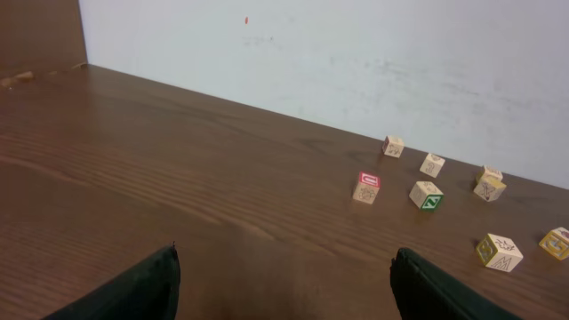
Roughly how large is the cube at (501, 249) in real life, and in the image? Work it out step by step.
Physical size ≈ 4.5 cm
Edge pixels: (485, 266), (511, 240)
Size in pixels = √((511 - 485)² + (266 - 240)²) = 37 px
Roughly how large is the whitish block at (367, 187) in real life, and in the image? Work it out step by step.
Physical size ≈ 3.8 cm
Edge pixels: (363, 200), (371, 175)
Size in pixels = √((371 - 363)² + (200 - 175)²) = 26 px
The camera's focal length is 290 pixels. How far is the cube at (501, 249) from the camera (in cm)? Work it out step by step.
Distance from the camera = focal length × physical size / size in pixels = 290 × 4.5 / 37 = 35.3 cm
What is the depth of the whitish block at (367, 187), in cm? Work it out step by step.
Distance from the camera = focal length × physical size / size in pixels = 290 × 3.8 / 26 = 42.4 cm
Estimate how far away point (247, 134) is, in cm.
52.0
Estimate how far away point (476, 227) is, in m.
0.42
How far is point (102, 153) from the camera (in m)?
0.40
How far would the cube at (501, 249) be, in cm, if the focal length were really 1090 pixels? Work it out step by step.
Distance from the camera = focal length × physical size / size in pixels = 1090 × 4.5 / 37 = 132.6 cm
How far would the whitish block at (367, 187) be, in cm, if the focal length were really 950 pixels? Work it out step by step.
Distance from the camera = focal length × physical size / size in pixels = 950 × 3.8 / 26 = 138.8 cm
